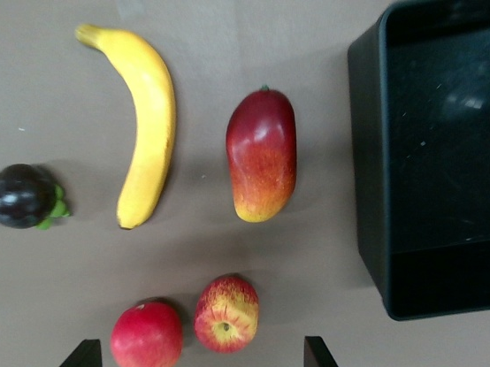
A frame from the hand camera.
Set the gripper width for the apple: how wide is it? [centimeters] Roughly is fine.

About 6 cm.

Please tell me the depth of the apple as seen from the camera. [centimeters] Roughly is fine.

About 33 cm.

